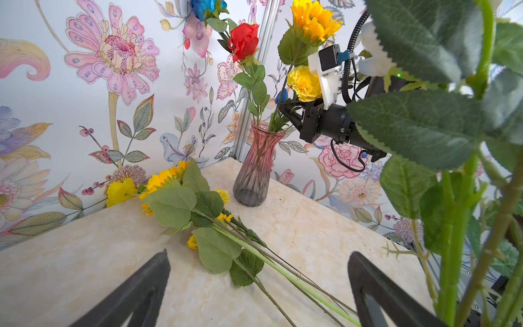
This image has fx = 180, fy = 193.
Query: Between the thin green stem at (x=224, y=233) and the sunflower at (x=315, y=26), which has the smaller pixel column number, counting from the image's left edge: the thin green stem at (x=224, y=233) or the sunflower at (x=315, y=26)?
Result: the thin green stem
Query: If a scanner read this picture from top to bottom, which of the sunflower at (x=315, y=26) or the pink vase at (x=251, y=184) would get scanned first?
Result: the sunflower
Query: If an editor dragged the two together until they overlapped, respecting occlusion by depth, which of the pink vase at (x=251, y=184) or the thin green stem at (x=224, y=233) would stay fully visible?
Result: the thin green stem
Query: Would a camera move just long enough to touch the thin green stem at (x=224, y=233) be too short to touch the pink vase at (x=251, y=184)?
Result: yes
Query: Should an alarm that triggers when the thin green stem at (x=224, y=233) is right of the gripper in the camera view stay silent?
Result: yes
